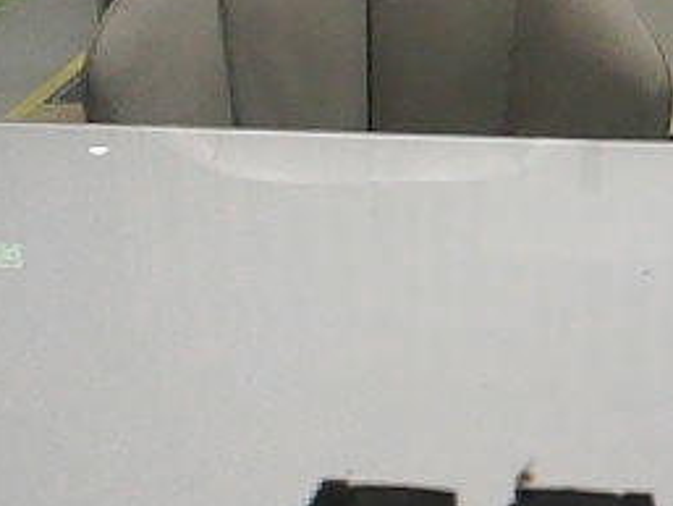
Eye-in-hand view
(1) Of the spot at (663, 150) and the spot at (608, 318), which one is farther from the camera?
Options: the spot at (608, 318) | the spot at (663, 150)
Solution: the spot at (663, 150)
(2) How much greater is the camera distance to the spot at (572, 108) than to the spot at (360, 216)?
Options: 0.648 metres | 0.352 metres
Solution: 0.352 metres
(3) depth check: the spot at (543, 226) beyond the spot at (24, 384)?
Options: Yes | No
Solution: Yes
(4) How far does the spot at (30, 344) lie from the point of view of this shot?
Options: 0.334 metres | 0.105 metres | 0.187 metres | 0.597 metres
Solution: 0.597 metres
(5) Measure how far the spot at (543, 226) and the spot at (24, 384) are from each other.
Options: 0.693 metres | 0.316 metres
Solution: 0.316 metres
